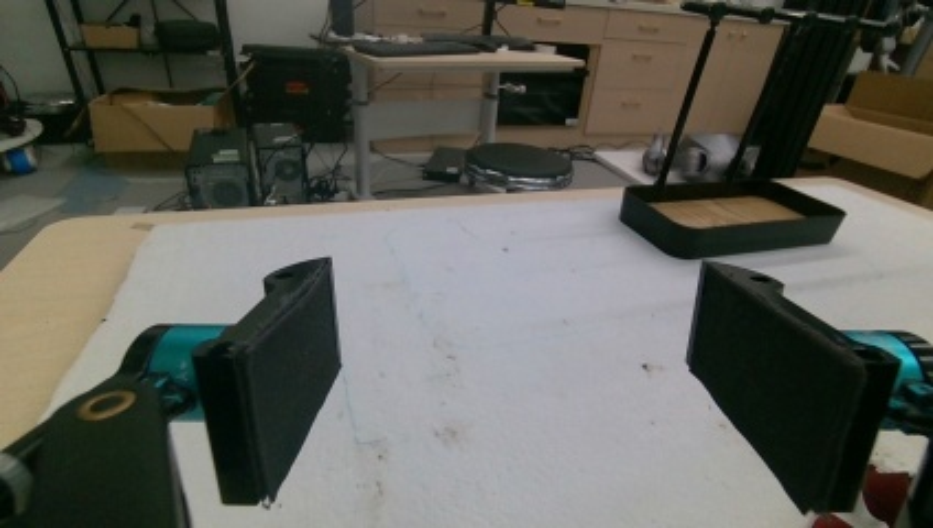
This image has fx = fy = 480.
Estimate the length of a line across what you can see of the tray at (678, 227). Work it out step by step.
Actual size ~ 21.2 cm
Opposite edges: (624, 223), (843, 214)
Size in pixels = sqrt((843 - 624)**2 + (223 - 214)**2) = 219 px
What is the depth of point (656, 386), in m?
0.268
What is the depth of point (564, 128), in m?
3.209
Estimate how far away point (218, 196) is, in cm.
138.4
